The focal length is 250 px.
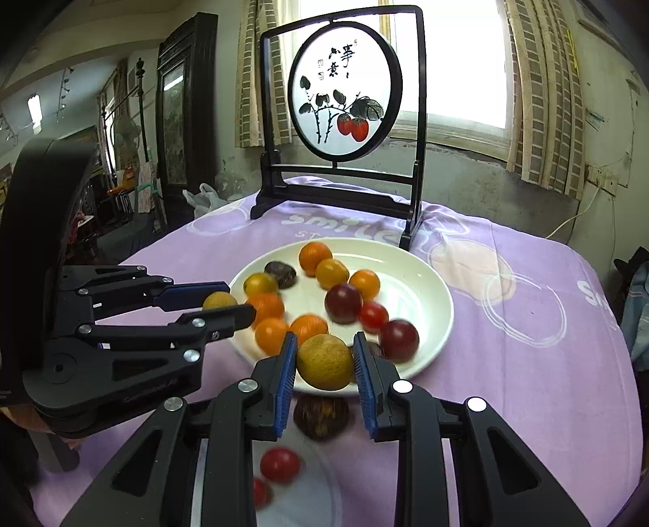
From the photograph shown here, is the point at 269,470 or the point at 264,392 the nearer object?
the point at 264,392

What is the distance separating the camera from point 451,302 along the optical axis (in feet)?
0.796

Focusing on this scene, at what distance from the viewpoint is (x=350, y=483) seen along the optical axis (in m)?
0.137

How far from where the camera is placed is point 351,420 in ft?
0.601

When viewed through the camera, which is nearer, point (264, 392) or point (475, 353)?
point (264, 392)

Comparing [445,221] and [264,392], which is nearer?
[264,392]

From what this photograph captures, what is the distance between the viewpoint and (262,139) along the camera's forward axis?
41.10 inches

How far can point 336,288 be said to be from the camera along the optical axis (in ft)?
0.850

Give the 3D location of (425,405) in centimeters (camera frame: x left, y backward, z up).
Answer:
(-3.1, -6.7, -4.1)

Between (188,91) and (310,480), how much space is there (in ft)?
5.655

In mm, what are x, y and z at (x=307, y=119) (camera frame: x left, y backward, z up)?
(40, -465, 340)

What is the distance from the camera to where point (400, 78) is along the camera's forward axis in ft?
0.909

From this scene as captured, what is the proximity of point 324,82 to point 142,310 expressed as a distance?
0.508 m

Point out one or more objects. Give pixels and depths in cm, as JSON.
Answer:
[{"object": "black-framed round painted screen", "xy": [345, 93], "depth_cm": 36.2}, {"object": "wrinkled dark brown passion fruit", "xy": [321, 418], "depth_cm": 16.5}, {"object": "purple tablecloth", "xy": [527, 385], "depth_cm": 17.7}, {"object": "red cherry tomato", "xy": [280, 465], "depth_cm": 13.4}]

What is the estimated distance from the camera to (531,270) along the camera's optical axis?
1.051 ft

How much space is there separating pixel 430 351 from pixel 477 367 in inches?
2.89

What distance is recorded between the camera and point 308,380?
10.7 cm

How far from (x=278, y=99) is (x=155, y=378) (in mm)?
1255
